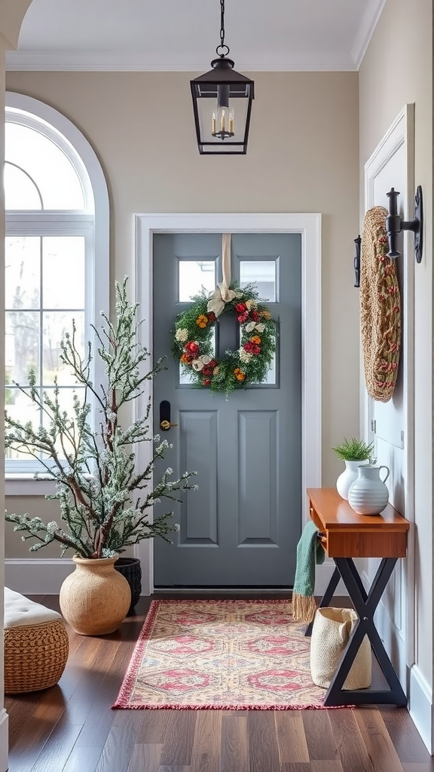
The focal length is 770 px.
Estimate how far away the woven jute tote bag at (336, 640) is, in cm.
301.2
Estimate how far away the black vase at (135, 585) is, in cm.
404.7
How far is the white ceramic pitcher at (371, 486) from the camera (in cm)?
299.4
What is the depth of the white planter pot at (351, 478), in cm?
333.0
